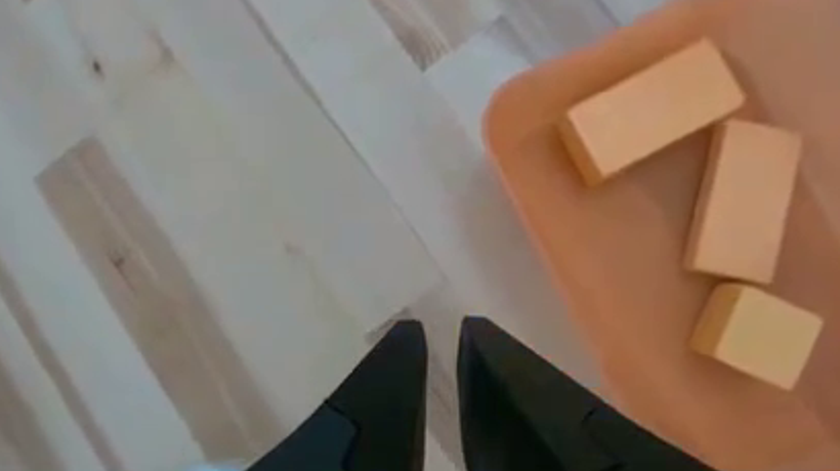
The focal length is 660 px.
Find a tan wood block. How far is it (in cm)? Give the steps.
Location: (754, 332)
Endpoints: (740, 369), (773, 296)
Span in the image = sqrt((773 - 740)^2 + (369 - 296)^2) = 80 px
Real span ≈ 3.0 cm
Distance from the camera = focal length * real span / span in the image = 660 * 3.0 / 80 = 24.8 cm
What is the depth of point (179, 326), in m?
0.30
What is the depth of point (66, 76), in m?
0.32
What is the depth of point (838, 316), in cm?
26.7
